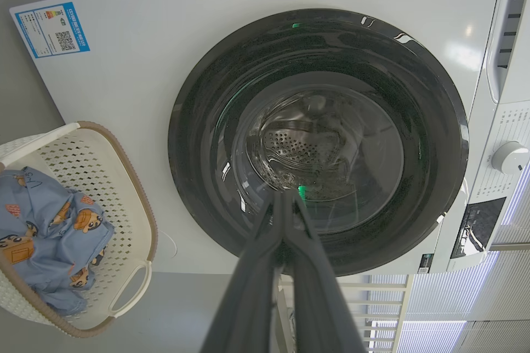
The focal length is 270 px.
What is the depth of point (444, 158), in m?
0.40
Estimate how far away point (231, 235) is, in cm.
48.4
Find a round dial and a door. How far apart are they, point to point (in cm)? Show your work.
Round dial: at (510, 157), depth ≈ 40.7 cm
Door: at (203, 123), depth ≈ 38.2 cm
Offset across the image ≈ 46.4 cm
Depth offset = 40.7 - 38.2 = 2.5 cm
Total distance = sqrt(offset across the image^2 + depth offset^2) = sqrt(46.4^2 + 2.5^2) = 46.5 cm
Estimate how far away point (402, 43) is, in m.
0.31
